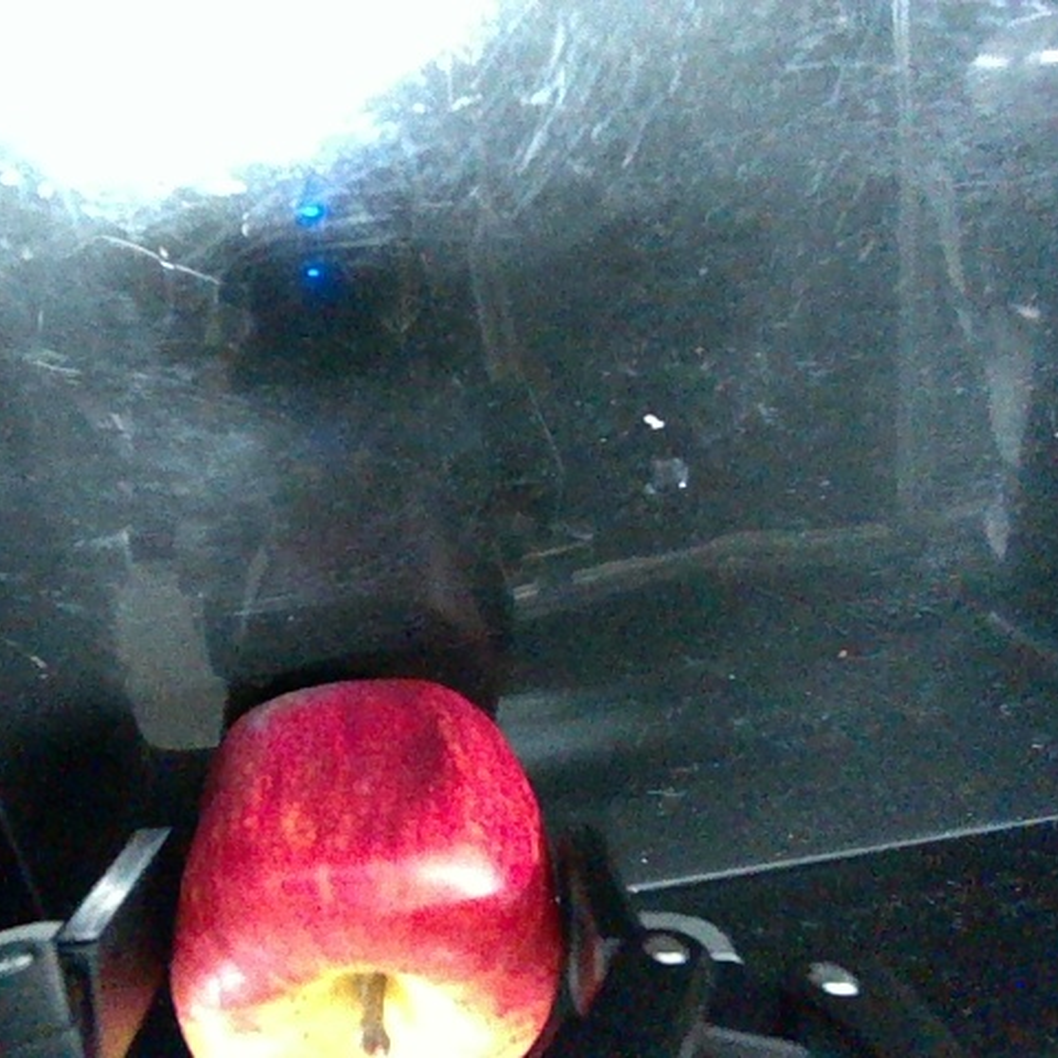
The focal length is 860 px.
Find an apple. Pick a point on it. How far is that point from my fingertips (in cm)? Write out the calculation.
Where the fingertips would meet: pixel (369, 861), depth ≈ 16.4 cm
Apple: pixel (369, 904), depth ≈ 12.0 cm
Forward = object depth − fingertip depth = 12.0 − 16.4 = -4.4 cm
Right of the fingertips ≈ 0.3 cm
Down from the fingertips ≈ -1.0 cm
Distance = √(forward² + right² + down²) = √((-4.4)² + 0.3² + (-1.0)²) = 4.5 cm
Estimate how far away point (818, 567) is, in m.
0.181
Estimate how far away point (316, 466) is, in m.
0.162
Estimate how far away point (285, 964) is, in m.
0.121
